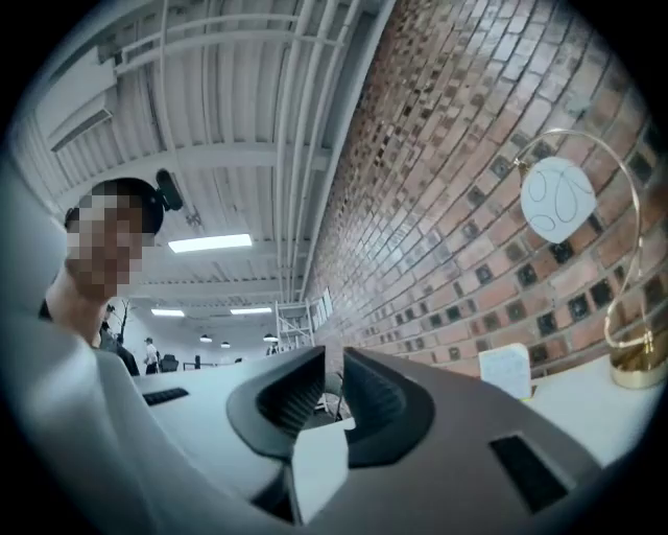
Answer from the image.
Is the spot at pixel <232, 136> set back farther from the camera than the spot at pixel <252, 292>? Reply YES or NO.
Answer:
NO
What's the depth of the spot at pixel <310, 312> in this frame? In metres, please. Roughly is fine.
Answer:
about 2.9 m
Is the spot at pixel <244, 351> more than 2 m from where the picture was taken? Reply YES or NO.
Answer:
YES
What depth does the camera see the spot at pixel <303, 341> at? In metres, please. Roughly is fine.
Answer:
about 2.9 m
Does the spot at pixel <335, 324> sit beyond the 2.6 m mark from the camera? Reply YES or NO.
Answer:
NO
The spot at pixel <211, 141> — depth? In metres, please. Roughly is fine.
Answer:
about 1.2 m
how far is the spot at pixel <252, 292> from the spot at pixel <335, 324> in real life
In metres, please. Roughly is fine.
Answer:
about 3.0 m
